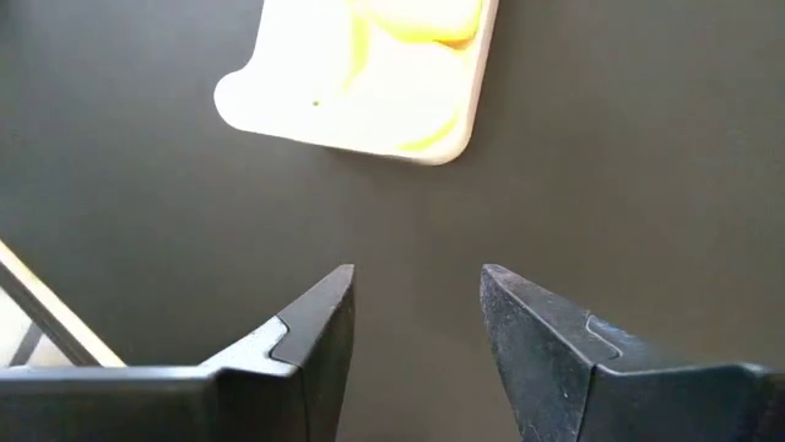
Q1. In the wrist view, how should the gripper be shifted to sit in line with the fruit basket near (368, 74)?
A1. 2.5cm left; 5.4cm up

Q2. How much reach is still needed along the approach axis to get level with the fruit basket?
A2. 17.1cm

